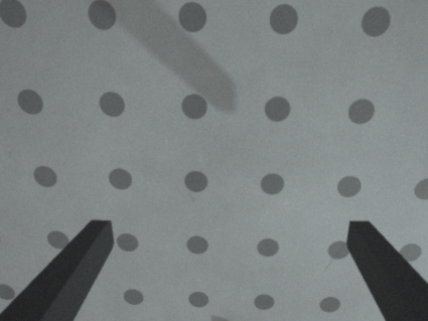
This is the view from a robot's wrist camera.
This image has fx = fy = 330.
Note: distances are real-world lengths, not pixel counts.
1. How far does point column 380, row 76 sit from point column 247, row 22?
0.056 m
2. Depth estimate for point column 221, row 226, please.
0.159 m
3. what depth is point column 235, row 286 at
0.172 m
